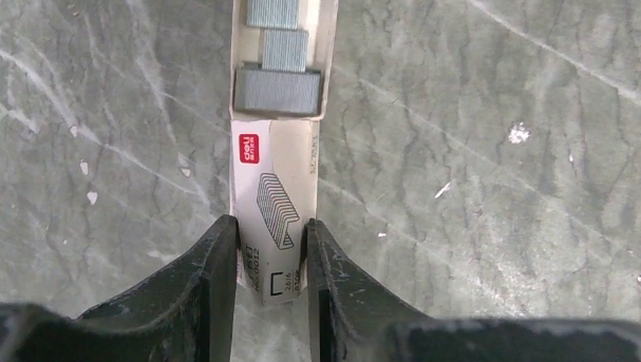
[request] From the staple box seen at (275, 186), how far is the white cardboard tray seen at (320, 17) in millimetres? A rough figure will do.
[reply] 52 millimeters
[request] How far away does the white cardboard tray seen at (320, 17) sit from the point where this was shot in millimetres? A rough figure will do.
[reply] 136 millimeters
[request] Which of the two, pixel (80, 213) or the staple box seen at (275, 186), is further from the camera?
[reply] pixel (80, 213)
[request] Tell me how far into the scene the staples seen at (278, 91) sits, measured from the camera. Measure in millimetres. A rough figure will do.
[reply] 136 millimeters
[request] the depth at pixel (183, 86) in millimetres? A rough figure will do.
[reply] 152 millimeters
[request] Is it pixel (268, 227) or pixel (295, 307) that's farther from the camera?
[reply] pixel (295, 307)
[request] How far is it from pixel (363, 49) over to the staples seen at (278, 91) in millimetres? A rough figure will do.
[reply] 34 millimeters
